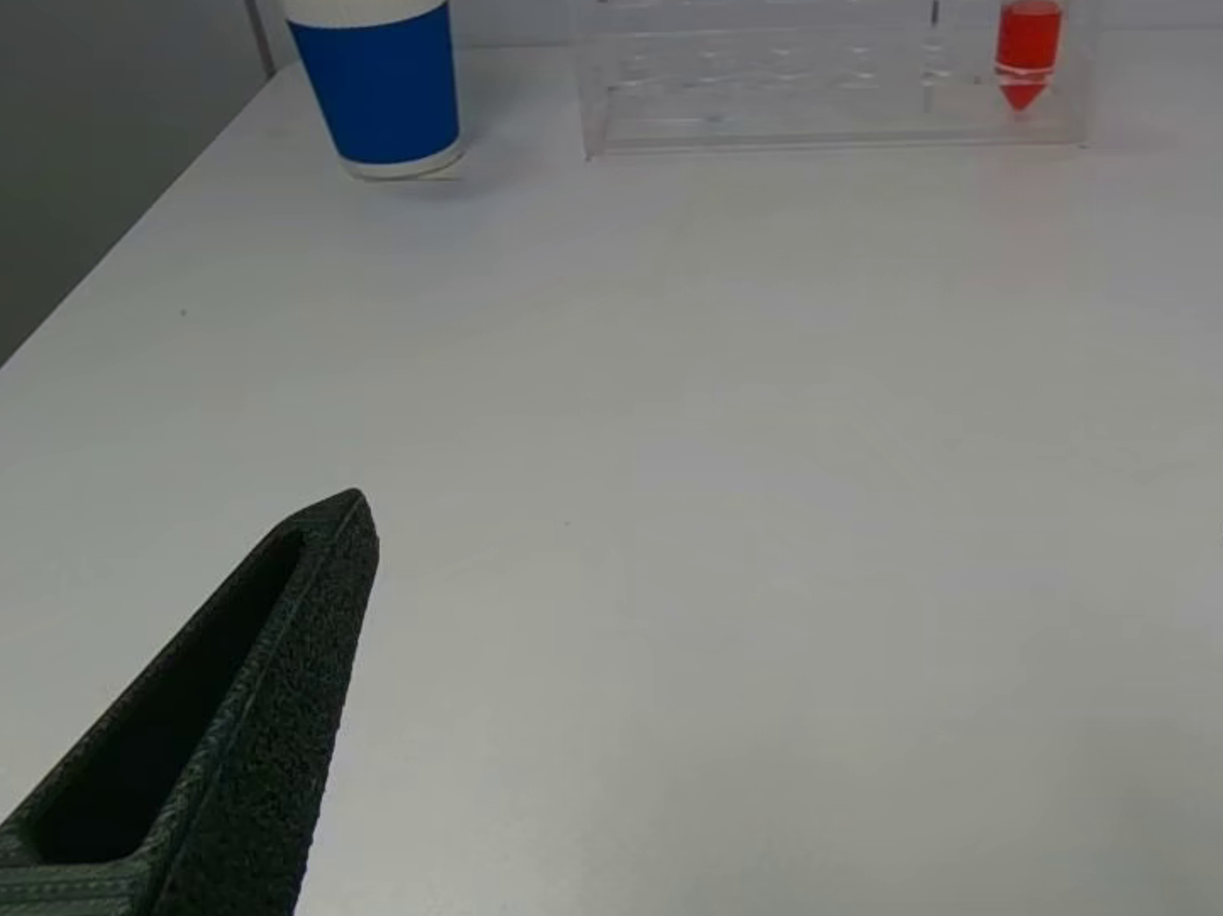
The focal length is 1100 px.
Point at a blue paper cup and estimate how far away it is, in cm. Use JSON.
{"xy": [409, 71], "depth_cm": 48.3}
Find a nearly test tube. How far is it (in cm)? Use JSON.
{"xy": [1025, 55], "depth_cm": 49.8}
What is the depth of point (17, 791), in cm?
25.7
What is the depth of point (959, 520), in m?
0.317
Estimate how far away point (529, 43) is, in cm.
65.1
